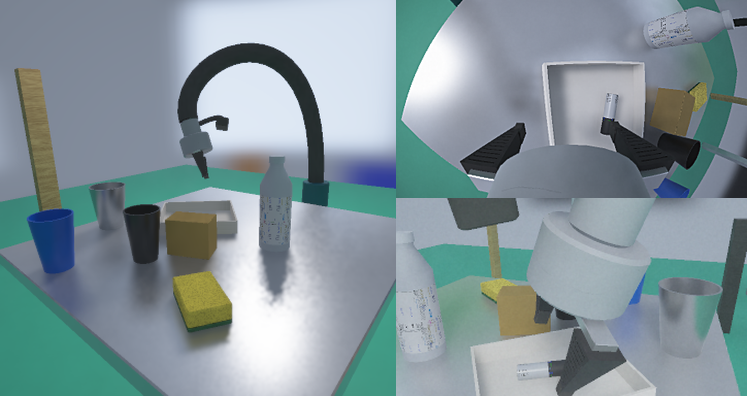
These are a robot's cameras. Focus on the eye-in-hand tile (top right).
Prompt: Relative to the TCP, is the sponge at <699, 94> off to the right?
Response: yes

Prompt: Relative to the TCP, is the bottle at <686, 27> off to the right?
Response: yes

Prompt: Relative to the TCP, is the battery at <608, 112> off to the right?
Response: yes

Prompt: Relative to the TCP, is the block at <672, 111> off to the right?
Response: yes

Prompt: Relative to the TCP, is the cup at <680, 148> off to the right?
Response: yes

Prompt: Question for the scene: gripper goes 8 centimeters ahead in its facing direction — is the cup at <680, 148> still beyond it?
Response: no

